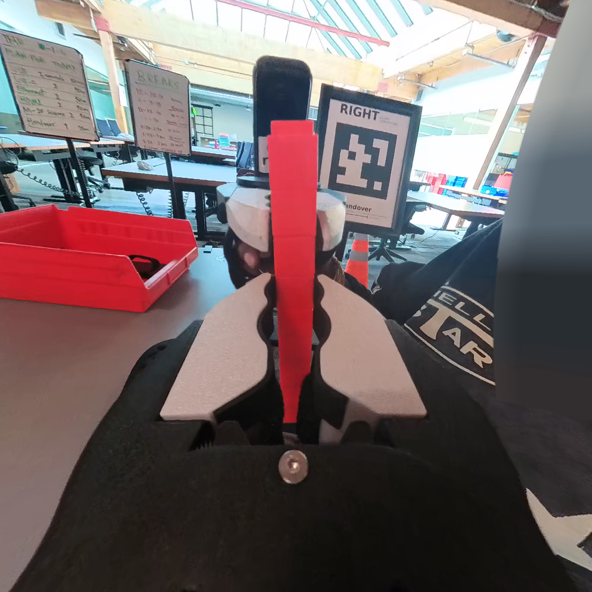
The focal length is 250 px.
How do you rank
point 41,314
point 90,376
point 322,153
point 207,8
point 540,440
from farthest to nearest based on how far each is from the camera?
point 207,8 > point 322,153 > point 41,314 > point 90,376 > point 540,440

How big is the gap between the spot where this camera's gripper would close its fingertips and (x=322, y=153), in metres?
0.546

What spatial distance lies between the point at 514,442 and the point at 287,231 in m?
0.222

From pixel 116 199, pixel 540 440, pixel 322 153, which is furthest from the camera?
pixel 116 199

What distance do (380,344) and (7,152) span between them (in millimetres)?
3384

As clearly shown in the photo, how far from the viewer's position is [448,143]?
4.899m

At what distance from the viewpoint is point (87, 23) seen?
14.595ft

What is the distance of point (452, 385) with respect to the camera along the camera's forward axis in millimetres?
70

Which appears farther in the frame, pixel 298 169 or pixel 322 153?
pixel 322 153

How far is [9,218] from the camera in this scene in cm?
43.4

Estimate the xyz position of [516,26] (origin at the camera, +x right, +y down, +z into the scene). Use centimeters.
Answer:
(301.3, -369.2, 339.7)

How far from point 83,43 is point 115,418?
8.084 m

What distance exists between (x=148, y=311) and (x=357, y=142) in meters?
0.575

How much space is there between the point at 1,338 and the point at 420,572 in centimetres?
49.1

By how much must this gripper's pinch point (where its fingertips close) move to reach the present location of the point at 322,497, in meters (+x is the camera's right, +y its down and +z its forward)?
(0.005, 0.046, -0.098)

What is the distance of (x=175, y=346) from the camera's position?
0.272ft

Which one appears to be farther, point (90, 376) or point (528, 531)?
point (90, 376)

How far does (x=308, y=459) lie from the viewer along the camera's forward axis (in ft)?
0.167

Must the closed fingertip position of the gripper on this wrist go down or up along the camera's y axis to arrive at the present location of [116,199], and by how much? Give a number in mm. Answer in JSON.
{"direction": "up", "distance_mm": 1464}

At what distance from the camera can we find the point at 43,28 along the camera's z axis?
4397 mm

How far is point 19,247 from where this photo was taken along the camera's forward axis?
331 millimetres

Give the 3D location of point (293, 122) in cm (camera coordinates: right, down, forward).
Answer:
(-0.1, -6.7, 9.6)

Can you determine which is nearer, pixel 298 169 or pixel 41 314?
pixel 298 169

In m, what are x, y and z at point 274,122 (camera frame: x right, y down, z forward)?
(-0.008, -0.067, 0.097)

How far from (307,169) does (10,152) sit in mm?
3371

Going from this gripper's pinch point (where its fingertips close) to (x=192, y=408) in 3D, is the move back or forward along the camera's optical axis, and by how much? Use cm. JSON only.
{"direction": "back", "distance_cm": 7.9}

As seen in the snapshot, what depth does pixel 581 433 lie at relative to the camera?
0.533 feet
